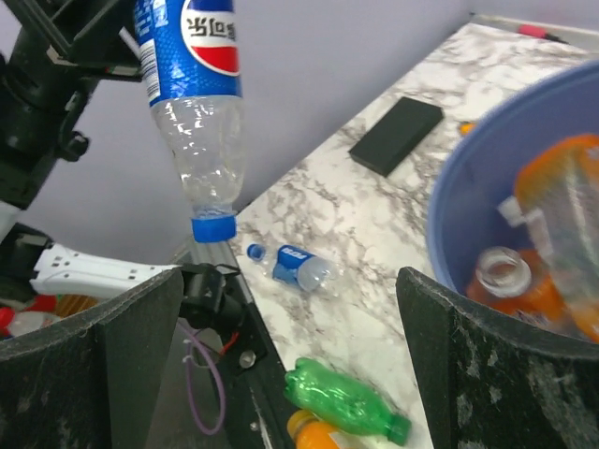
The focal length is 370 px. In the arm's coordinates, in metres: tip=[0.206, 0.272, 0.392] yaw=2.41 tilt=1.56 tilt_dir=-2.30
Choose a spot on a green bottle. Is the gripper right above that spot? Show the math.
Green bottle: at (340, 399)
Spot straight below the gripper: (457, 434)
Gap right in the picture ~ -0.120 m
Gap up in the picture ~ 0.043 m
Picture right, in the arm's axes = (cos(yaw), sin(yaw)) = (cos(2.41), sin(2.41)) = (-0.744, 0.668)
Picture up, in the arm's axes = (-sin(yaw), cos(yaw)) = (-0.668, -0.744)
Move = gap right * picture right + gap up * picture up = -0.120 * (-0.744, 0.668) + 0.043 * (-0.668, -0.744) = (0.061, -0.112) m
New position = tip + move = (0.206, 0.272) + (0.061, -0.112) = (0.267, 0.160) m
Distance to move = sqrt(0.061**2 + (-0.112)**2) = 0.128 m
Lined up (within 0.02 m)? 0.128 >= 0.02, so no
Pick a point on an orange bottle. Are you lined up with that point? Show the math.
Orange bottle: at (512, 282)
Spot straight below the gripper: (457, 434)
Gap right in the picture ~ 0.089 m
Gap up in the picture ~ 0.045 m
Picture right, in the arm's axes = (cos(yaw), sin(yaw)) = (cos(2.41), sin(2.41)) = (-0.744, 0.668)
Picture up, in the arm's axes = (-sin(yaw), cos(yaw)) = (-0.668, -0.744)
Move = gap right * picture right + gap up * picture up = 0.089 * (-0.744, 0.668) + 0.045 * (-0.668, -0.744) = (-0.096, 0.026) m
New position = tip + move = (0.206, 0.272) + (-0.096, 0.026) = (0.110, 0.298) m
Distance to move = sqrt((-0.096)**2 + 0.026**2) = 0.099 m
Lined up (within 0.02 m)? 0.099 >= 0.02, so no
